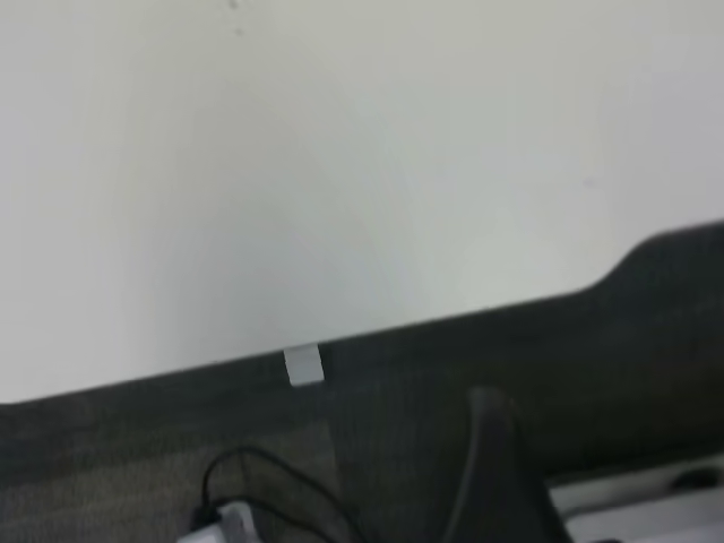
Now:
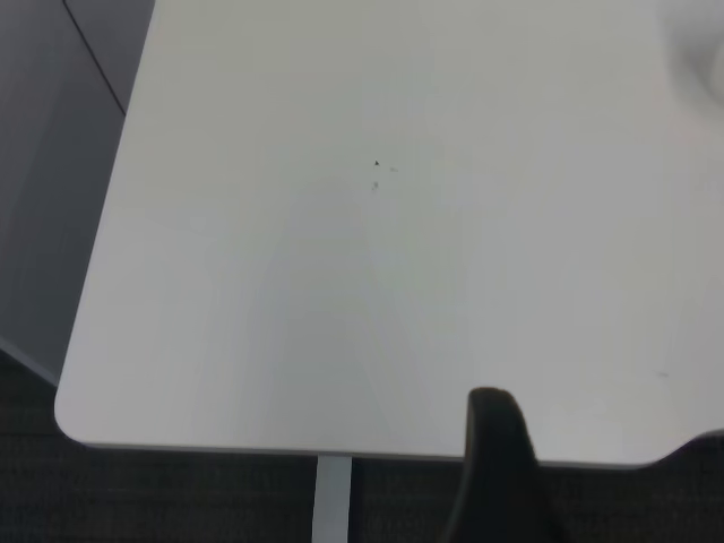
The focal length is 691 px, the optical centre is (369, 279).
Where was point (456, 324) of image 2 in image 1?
[369, 183]
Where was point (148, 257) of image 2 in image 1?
[4, 184]
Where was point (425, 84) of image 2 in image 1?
out of view
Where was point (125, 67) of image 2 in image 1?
out of view
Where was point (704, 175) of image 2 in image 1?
out of view
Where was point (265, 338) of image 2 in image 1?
[166, 248]
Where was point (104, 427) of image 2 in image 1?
[21, 384]
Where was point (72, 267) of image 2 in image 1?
out of view
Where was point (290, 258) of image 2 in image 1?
[167, 148]
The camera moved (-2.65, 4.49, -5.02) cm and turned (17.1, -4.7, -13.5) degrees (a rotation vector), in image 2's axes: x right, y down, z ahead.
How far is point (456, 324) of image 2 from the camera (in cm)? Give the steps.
Same point in image 1: (369, 183)
Lens distortion: small
Without the rotation = (369, 183) rotated by (-17.1, 4.7, 13.5) degrees = (424, 398)
Disparity in y = 398 − 324 = 74 px
Pixels from centre = 398 − 279 = 119 px
Depth = (focal length × move down − pixels from centre × move ahead) ÷ disparity = (691 × 4.49 − 119 × (-5.02)) ÷ 74 = (3102.59 − (-597.38)) ÷ 74 = 3699.97 ÷ 74 = 50.0 cm
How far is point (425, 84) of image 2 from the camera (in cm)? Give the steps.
Same point in image 1: out of view, so can't triangulate
Estimated depth ≈ 59.9 cm
